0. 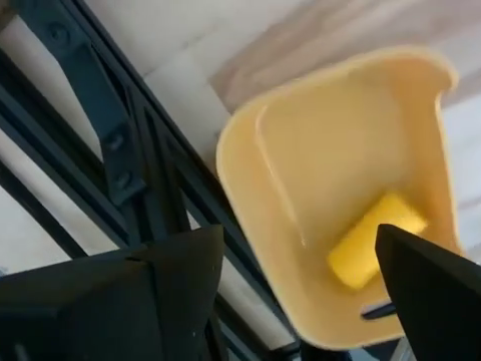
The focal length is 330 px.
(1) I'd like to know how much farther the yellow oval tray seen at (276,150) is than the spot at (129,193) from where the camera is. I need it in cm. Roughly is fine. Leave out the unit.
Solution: 5
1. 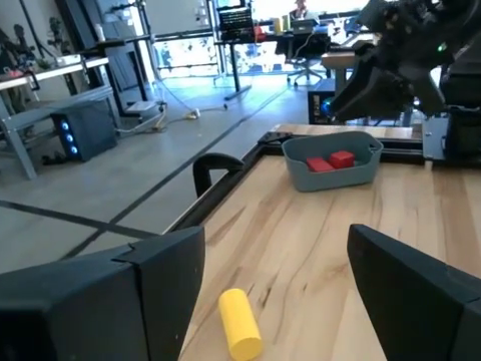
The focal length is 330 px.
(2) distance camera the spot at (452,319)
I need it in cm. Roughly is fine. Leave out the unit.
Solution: 6
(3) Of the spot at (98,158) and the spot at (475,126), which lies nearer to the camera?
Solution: spot at (475,126)
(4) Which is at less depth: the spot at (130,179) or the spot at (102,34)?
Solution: spot at (130,179)
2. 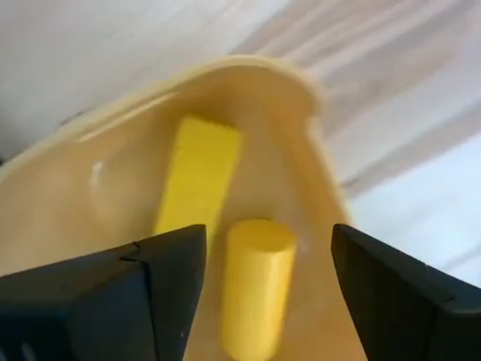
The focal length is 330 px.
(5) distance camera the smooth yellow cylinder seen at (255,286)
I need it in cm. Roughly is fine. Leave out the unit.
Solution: 14
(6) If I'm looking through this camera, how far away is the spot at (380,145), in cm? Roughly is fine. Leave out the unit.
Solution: 16
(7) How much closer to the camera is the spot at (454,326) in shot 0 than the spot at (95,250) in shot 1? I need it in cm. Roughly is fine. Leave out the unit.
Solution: 181
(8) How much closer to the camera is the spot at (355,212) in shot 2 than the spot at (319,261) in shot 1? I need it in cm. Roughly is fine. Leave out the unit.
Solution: 21
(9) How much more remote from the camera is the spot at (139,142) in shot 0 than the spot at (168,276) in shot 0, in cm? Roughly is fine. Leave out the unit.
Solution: 9
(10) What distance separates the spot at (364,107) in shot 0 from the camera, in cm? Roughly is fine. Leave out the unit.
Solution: 19
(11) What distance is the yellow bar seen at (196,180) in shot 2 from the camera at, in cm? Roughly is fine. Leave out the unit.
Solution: 14
